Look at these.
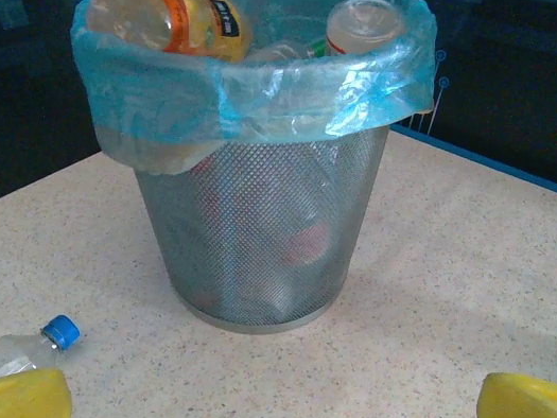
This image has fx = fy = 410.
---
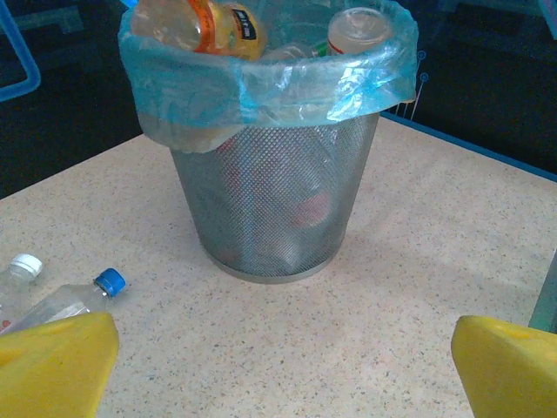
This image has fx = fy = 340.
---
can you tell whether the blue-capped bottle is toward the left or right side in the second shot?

left

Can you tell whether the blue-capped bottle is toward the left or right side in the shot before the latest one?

left

